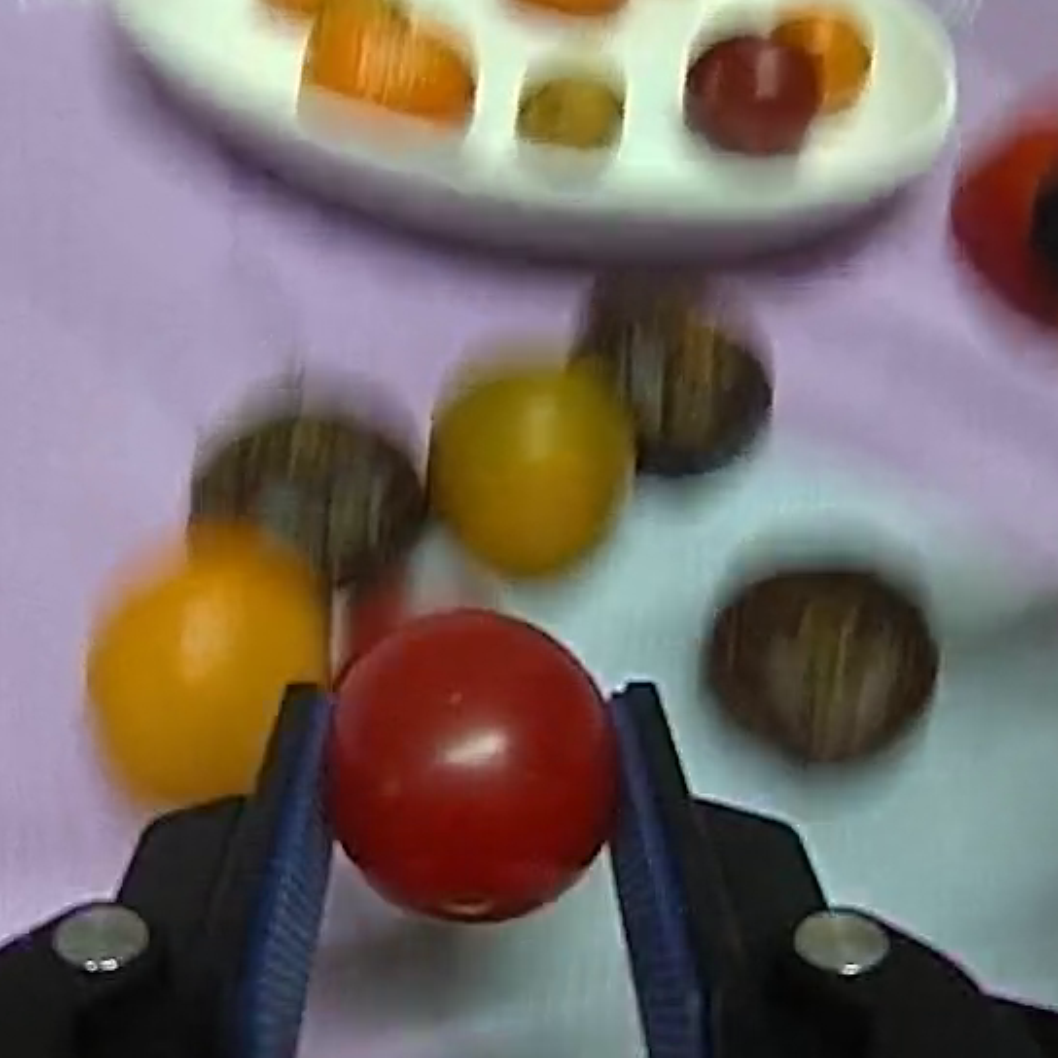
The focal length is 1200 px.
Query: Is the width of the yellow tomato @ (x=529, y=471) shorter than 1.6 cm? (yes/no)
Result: no
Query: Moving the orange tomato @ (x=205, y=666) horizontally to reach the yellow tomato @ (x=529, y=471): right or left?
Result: right
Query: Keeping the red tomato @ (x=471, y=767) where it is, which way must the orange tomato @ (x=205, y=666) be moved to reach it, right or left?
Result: right
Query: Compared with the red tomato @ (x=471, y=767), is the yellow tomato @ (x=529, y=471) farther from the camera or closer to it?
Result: farther
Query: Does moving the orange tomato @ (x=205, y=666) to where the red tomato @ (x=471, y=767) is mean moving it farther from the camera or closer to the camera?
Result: closer
